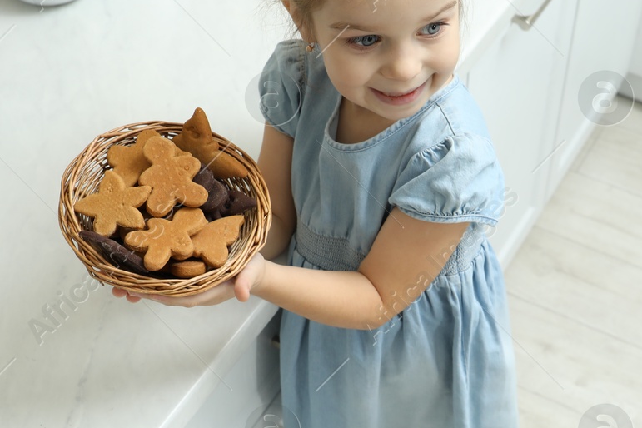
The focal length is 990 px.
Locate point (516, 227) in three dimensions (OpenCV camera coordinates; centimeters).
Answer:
(35, 2, 174)

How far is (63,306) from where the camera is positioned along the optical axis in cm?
90

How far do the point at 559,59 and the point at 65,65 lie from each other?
77 centimetres

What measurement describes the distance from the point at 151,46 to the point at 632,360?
1028 millimetres

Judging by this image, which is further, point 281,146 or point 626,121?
point 626,121

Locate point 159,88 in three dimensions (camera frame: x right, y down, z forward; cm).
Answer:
(-17, -13, 110)

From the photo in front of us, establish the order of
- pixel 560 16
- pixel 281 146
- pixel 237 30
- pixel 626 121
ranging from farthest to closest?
pixel 626 121, pixel 560 16, pixel 237 30, pixel 281 146

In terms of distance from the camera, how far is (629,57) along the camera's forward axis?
206 cm

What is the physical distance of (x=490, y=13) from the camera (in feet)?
3.76

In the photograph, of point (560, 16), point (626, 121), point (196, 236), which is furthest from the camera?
point (626, 121)

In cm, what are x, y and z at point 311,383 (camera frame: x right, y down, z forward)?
(-1, 17, 101)

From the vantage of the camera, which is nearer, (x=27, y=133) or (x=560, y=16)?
(x=27, y=133)

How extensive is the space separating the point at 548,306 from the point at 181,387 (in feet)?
3.59

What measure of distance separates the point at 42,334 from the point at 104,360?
0.06 meters

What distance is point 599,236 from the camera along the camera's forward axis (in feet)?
6.25

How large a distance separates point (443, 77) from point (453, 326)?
0.28 meters

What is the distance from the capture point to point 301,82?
927mm

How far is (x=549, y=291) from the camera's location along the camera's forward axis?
1821 mm

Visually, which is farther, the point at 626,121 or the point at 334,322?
the point at 626,121

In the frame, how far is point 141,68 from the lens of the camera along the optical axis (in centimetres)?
113

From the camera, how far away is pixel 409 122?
86 centimetres

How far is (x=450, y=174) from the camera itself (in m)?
0.82

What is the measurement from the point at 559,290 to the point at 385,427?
0.83 m
